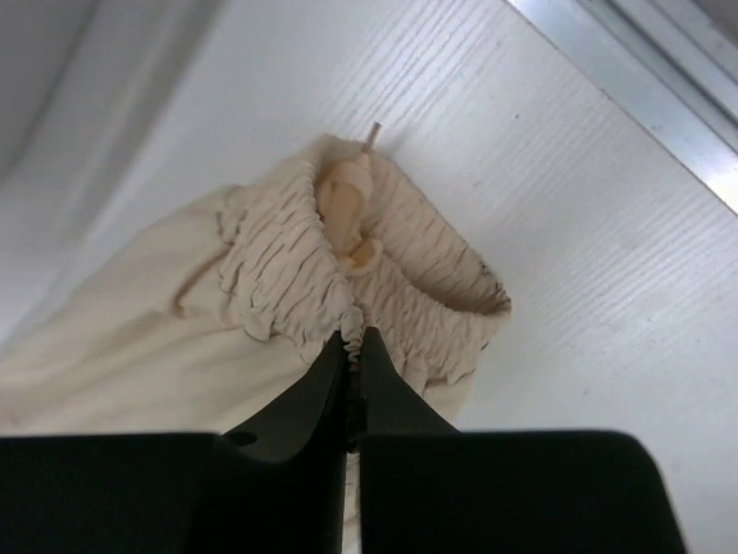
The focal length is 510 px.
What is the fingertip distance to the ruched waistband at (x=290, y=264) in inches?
Approximately 1.8 in.
